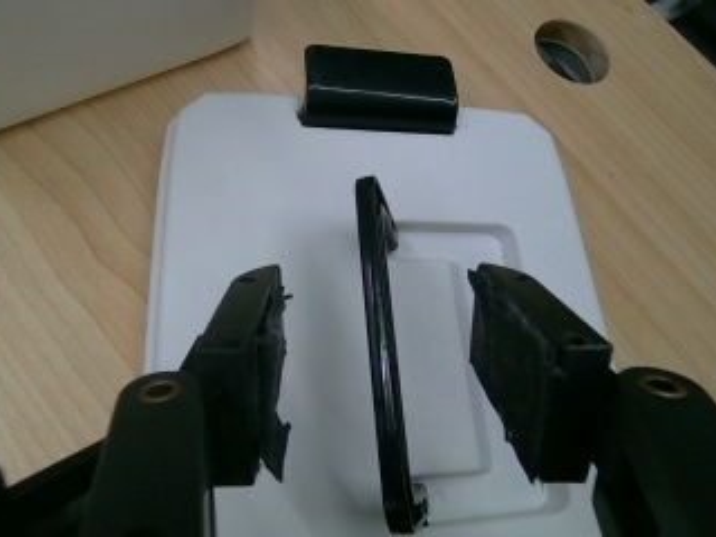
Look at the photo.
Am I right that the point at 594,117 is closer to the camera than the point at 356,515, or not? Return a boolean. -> false
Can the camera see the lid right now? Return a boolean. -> true
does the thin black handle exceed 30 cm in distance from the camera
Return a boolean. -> false
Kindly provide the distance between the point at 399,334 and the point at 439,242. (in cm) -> 4.5 cm
